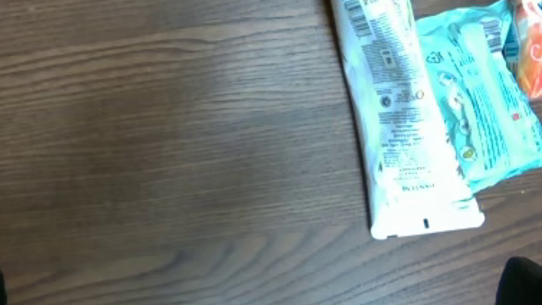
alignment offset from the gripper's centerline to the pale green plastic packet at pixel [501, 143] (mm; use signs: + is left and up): [-178, -83]
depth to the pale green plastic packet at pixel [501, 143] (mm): 318
